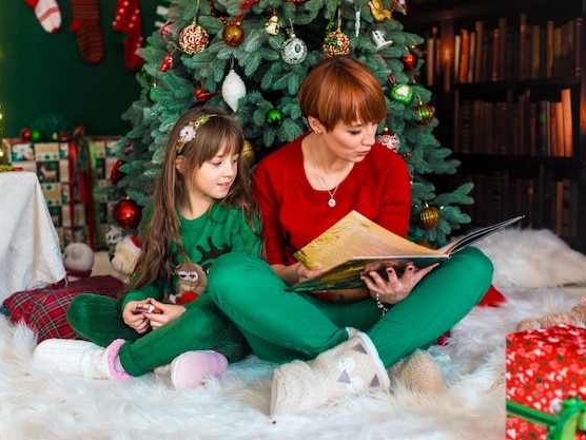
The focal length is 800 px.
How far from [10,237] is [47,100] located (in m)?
1.94

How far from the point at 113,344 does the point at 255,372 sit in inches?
13.0

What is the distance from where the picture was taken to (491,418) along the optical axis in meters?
1.47

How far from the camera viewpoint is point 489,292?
8.05ft

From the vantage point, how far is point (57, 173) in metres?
3.71

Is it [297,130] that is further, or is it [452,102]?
[452,102]

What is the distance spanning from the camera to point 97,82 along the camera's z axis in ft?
14.0

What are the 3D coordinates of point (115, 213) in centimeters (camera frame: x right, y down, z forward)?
(-63, -2, 283)

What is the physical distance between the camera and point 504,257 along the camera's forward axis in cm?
284

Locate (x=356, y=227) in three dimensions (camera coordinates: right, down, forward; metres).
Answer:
(0.12, 0.01, 1.53)

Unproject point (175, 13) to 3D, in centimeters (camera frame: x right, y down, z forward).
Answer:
(-38, -67, 261)

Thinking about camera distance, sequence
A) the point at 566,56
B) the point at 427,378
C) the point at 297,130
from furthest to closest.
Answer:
the point at 566,56, the point at 297,130, the point at 427,378

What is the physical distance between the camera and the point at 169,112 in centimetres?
252

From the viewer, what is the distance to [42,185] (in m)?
3.68

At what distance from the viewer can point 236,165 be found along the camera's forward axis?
193cm

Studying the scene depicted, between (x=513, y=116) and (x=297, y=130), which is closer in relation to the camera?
(x=297, y=130)

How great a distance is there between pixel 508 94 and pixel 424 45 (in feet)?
2.17

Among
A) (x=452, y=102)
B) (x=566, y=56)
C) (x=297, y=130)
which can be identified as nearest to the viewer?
(x=297, y=130)

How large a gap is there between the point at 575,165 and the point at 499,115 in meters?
0.49

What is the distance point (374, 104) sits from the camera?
67.1 inches

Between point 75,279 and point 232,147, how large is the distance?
50.2 inches

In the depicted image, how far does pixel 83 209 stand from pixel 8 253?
1444mm

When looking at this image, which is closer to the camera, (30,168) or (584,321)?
(584,321)
